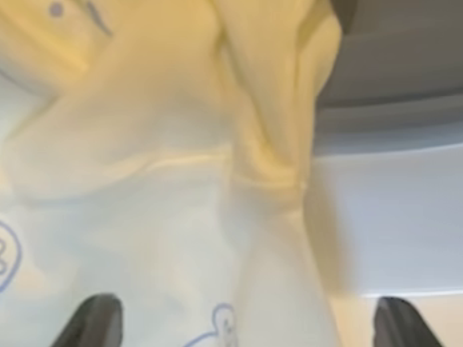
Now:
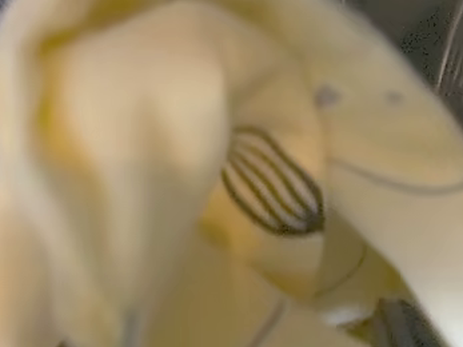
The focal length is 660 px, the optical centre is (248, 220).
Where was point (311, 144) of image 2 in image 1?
out of view
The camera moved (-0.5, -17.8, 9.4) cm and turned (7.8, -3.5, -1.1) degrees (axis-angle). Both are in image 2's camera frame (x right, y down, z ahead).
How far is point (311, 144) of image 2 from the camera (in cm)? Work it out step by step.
Match in image 1: out of view, so can't triangulate
Estimated depth ≈ 12.0 cm
